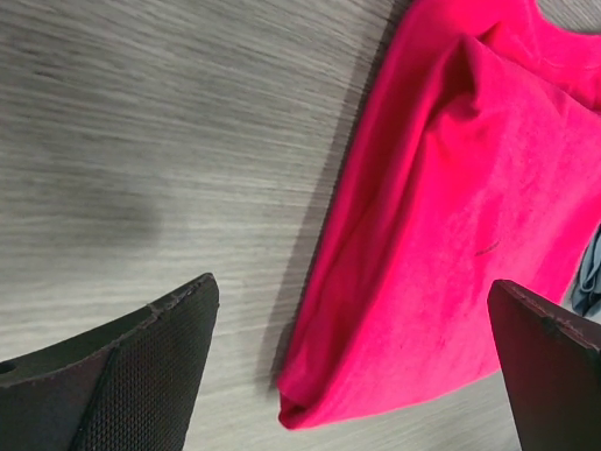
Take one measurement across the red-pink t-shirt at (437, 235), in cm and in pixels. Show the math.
True size ≈ 24.1 cm
Edge pixels: (324, 424), (561, 29)
Size in pixels = √((561 - 324)² + (424 - 29)²) = 461 px
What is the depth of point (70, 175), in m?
0.132
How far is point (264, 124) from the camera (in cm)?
16.5
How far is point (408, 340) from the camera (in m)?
0.224
